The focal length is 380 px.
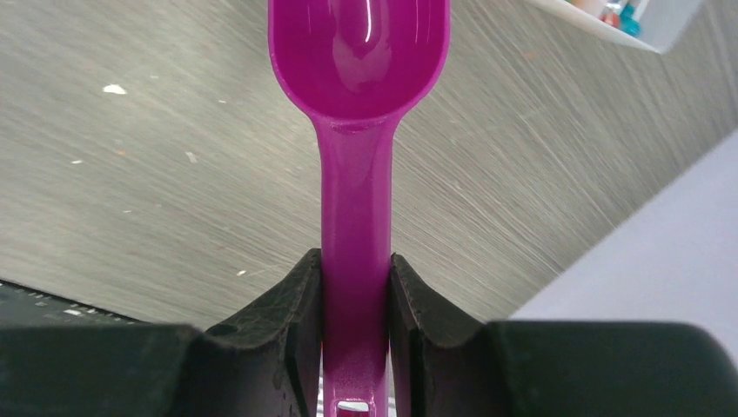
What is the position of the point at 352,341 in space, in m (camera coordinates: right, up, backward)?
(-0.004, -0.041, -0.120)

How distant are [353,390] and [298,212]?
23.3 cm

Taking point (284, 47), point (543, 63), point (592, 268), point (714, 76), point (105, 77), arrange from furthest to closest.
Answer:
point (592, 268) → point (714, 76) → point (543, 63) → point (105, 77) → point (284, 47)

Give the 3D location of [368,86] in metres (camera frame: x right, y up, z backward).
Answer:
(0.001, 0.041, -0.121)

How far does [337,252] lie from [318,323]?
0.073 ft

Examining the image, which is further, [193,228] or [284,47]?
[193,228]

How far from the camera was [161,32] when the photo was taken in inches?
9.39

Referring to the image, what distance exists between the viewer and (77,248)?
303 mm

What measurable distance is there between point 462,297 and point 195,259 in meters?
0.312

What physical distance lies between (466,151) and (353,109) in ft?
0.839

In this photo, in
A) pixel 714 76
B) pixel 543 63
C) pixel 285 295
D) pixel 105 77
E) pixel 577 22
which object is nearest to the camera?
pixel 285 295

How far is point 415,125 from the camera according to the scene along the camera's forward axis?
0.323m

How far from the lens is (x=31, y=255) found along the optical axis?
0.296 m

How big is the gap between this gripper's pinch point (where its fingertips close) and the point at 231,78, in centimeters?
18.5

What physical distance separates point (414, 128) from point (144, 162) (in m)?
0.216

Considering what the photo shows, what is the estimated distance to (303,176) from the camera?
0.321 metres

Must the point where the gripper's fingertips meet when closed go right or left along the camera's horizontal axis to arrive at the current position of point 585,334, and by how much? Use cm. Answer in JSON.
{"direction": "right", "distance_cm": 2.3}

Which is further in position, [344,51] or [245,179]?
[245,179]

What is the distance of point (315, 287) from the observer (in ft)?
0.345

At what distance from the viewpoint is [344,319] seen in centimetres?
11.9

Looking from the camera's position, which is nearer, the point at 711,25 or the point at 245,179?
the point at 245,179

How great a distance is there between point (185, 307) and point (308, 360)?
0.323m

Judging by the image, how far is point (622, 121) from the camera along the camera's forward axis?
380 millimetres

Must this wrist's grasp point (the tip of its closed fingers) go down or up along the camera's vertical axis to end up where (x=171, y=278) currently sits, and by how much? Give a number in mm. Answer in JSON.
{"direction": "down", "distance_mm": 42}

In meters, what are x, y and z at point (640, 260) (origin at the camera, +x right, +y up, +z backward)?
(0.343, -0.058, -0.462)

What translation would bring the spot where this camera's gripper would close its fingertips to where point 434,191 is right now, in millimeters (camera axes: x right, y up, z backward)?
(72, 39, -218)

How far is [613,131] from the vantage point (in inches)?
15.14
